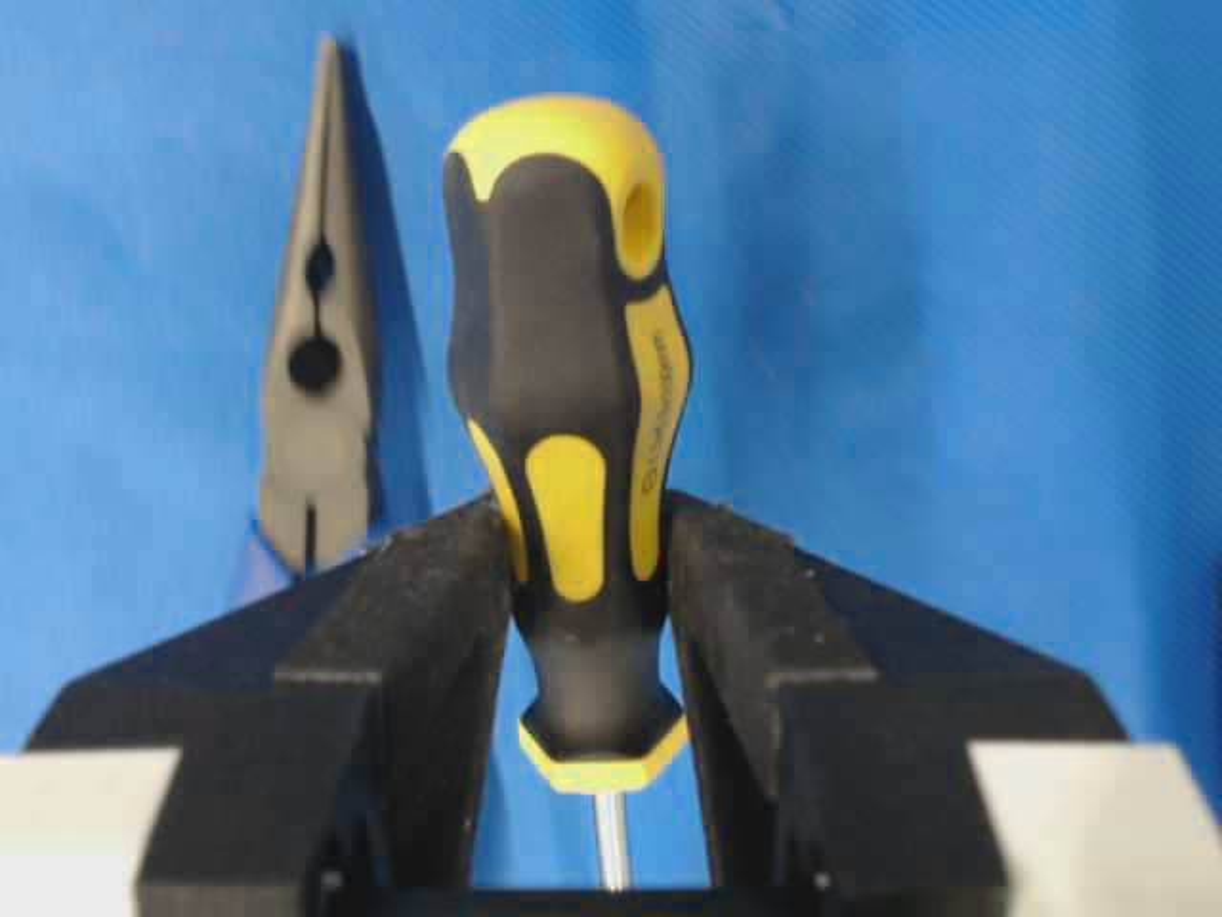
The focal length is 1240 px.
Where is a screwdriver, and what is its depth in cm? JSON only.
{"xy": [564, 423], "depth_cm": 12.5}
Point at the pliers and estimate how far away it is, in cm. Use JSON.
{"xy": [316, 409], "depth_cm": 18.4}
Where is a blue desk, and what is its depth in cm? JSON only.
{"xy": [955, 287], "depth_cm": 18.4}
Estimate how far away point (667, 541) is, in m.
0.14
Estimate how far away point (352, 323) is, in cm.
18.2
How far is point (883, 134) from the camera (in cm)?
18.1
